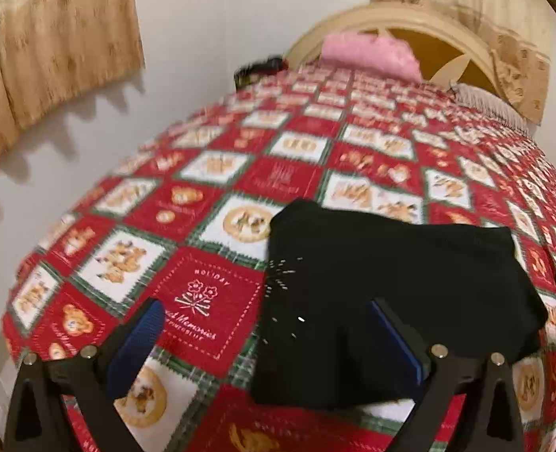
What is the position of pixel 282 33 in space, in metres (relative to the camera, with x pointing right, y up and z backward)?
(0.057, 1.378, -1.346)

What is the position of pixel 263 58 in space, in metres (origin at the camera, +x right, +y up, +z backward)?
(-0.087, 1.262, -1.511)

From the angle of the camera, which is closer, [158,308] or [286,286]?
[158,308]

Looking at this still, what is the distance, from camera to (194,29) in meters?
1.145

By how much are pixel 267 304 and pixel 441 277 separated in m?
0.140

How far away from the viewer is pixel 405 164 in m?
0.345

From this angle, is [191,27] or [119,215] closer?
[119,215]

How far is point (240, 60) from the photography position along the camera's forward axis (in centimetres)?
157.1

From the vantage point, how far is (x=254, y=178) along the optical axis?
1.000 feet

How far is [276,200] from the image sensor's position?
27.4 cm

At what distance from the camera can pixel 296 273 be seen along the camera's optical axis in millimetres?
167

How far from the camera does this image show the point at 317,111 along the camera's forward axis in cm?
50.4

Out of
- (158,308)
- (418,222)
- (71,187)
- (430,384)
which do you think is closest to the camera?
(430,384)

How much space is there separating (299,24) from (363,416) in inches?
75.39

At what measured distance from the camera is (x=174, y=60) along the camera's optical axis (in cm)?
112.9

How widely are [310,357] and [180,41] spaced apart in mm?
1680

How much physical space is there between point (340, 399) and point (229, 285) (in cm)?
12.4

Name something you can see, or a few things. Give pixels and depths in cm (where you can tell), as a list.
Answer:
- red patchwork bedspread (207, 312): 17.5 cm
- black pants (390, 296)
- cream headboard (401, 22)
- pink pillow (370, 54): 96.4 cm
